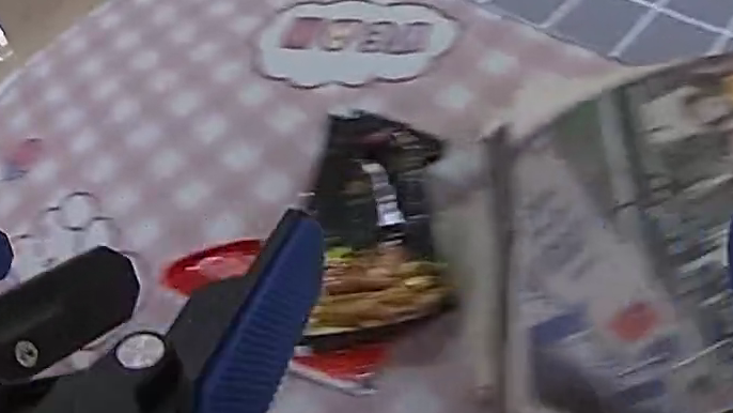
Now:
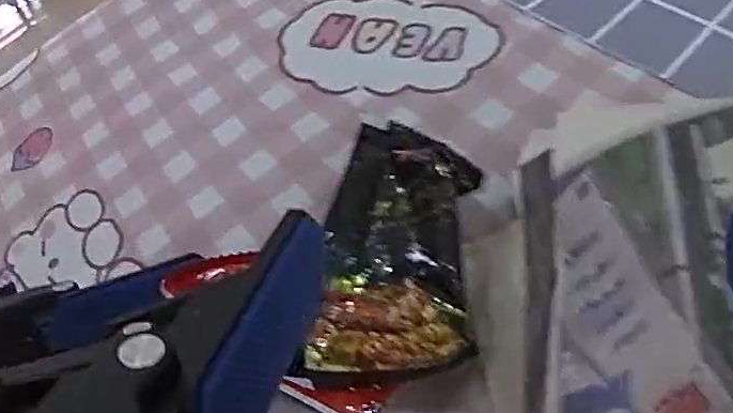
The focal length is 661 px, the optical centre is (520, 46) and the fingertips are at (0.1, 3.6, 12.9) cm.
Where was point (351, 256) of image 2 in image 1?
[331, 233]
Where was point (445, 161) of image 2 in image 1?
[412, 136]
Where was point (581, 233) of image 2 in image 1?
[538, 190]
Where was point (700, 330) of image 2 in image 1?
[647, 256]
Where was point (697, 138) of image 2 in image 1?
[636, 96]
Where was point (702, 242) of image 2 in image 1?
[644, 182]
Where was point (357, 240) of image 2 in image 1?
[335, 217]
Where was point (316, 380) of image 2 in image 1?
[308, 346]
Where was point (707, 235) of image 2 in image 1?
[647, 176]
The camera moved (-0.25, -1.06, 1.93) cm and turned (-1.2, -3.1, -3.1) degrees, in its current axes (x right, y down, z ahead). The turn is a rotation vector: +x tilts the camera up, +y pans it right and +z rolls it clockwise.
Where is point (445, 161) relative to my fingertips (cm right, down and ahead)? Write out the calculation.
In image 1: (412, 136)
Lens distortion: small
Without the rotation = (412, 136) rotated by (1.2, 3.1, 3.1) degrees = (444, 116)
Shift in y = 116 - 161 = -45 px
Pixels from centre = 116 - 46 = 70 px
Depth = (focal length * move down - pixels from centre * move ahead) / shift = (661 * (-1.06) - 70 * 1.93) / (-45) = (-700.66 - 135.1) / (-45) = -835.76 / (-45) = 18.6 cm
Right of the camera = (x - centre x) * depth / focal length = (445 - 520) * 18.6 / 661 = -2.1 cm
Down from the camera = (y - centre y) * depth / focal length = (161 - 46) * 18.6 / 661 = 3.2 cm
Offset = (right, down, depth) - fingertips = (-2.1, 3.2, 18.6) - (0.1, 3.6, 12.9) = (-2.2, -0.4, 5.7) cm
If I closed now, would that point be between the fingertips? no
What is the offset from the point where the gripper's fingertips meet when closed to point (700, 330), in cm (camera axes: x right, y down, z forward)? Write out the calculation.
In image 1: (647, 256)
Lens distortion: too large to triangulate
Depth: about 11.5 cm
Right of the camera: about 3.5 cm
Down from the camera: about 5.4 cm
Offset = (right, down, depth) - fingertips = (3.5, 5.4, 11.5) - (0.1, 3.6, 12.9) = (3.4, 1.8, -1.4) cm
If I closed now, would that point be between the fingertips? maybe
